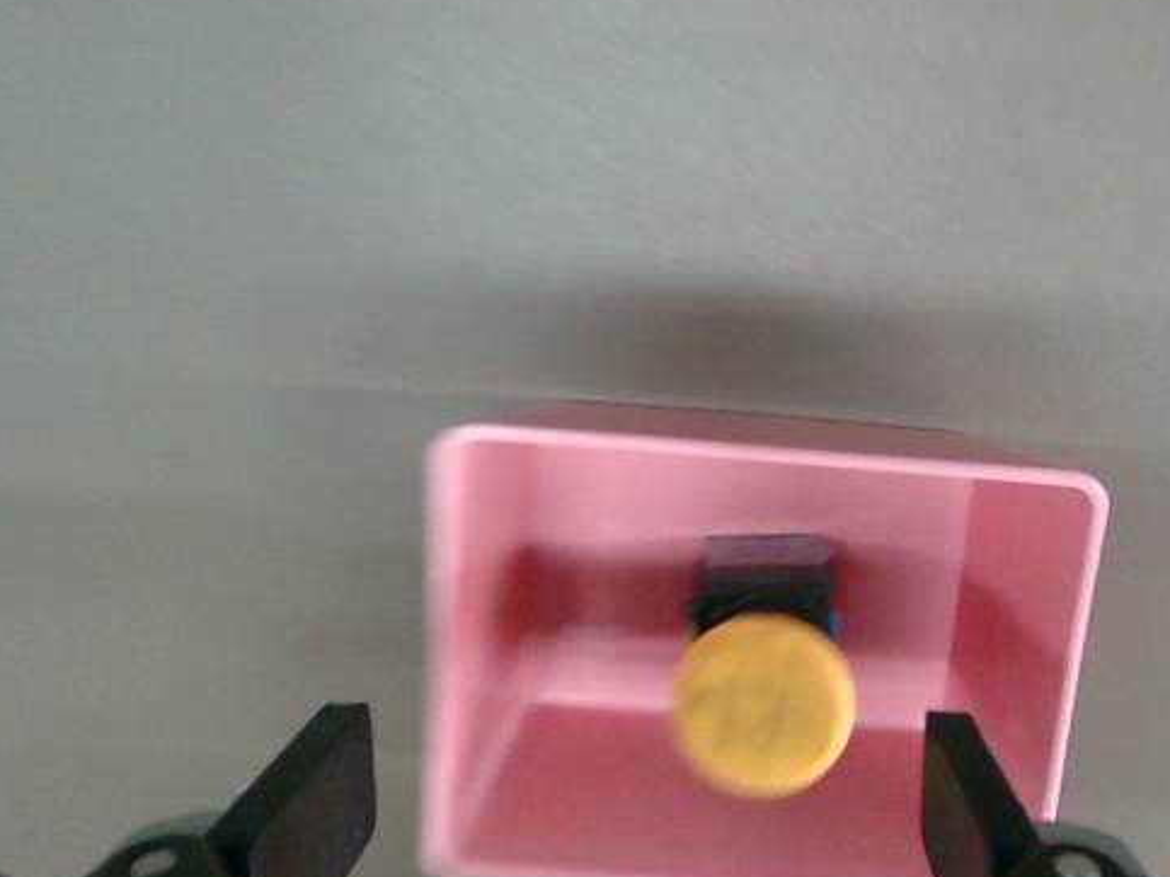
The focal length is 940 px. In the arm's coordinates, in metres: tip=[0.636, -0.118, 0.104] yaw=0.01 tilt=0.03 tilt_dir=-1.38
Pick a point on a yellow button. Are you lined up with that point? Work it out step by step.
Yellow button: pixel (764, 686)
Going straight down, the gripper lands at: (675, 546)
Gap right in the picture ≈ 0.021 m
Gap up in the picture ≈ -0.007 m
Picture right, in the arm's axes = (cos(yaw), sin(yaw)) = (cos(0.01), sin(0.01)) = (1.000, 0.010)
Picture up, in the arm's axes = (-sin(yaw), cos(yaw)) = (-0.010, 1.000)
Move = gap right · picture right + gap up · picture up = 0.021 · (1.000, 0.010) + (-0.007) · (-0.010, 1.000) = (0.021, -0.007) m
New position = tip + move = (0.636, -0.118) + (0.021, -0.007) = (0.657, -0.125) m
Distance to move = √(0.021² + (-0.007)²) = 0.022 m
Lined up (within 0.02 m)? 0.022 ≥ 0.02, so no
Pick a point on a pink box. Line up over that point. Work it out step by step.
Pink box: pixel (570, 512)
Going straight down, the gripper lands at: (675, 546)
Gap right in the picture ≈ -0.030 m
Gap up in the picture ≈ 0.011 m
Picture right, in the arm's axes = (cos(yaw), sin(yaw)) = (cos(0.01), sin(0.01)) = (1.000, 0.010)
Picture up, in the arm's axes = (-sin(yaw), cos(yaw)) = (-0.010, 1.000)
Move = gap right · picture right + gap up · picture up = -0.030 · (1.000, 0.010) + 0.011 · (-0.010, 1.000) = (-0.030, 0.011) m
New position = tip + move = (0.636, -0.118) + (-0.030, 0.011) = (0.606, -0.107) m
Distance to move = √((-0.030)² + 0.011²) = 0.032 m
Lined up already (within 0.02 m)? 0.032 ≥ 0.02, so no
